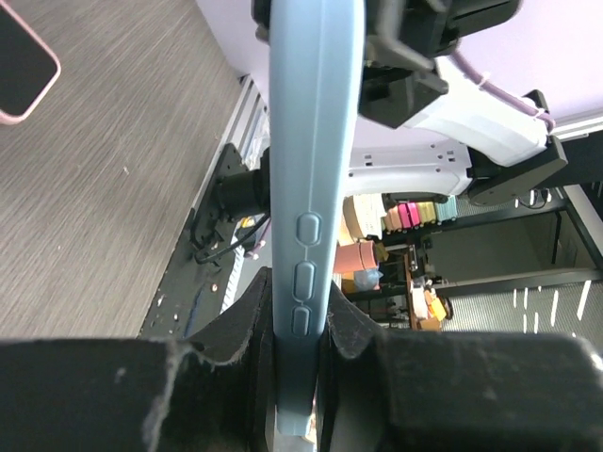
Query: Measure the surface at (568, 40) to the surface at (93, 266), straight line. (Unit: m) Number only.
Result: 0.779
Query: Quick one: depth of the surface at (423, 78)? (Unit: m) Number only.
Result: 0.280
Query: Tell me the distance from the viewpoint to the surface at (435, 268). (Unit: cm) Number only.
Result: 474.4
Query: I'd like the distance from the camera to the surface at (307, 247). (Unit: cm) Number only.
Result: 7.2
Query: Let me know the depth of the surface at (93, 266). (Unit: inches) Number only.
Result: 12.5
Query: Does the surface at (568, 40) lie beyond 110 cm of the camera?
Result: no
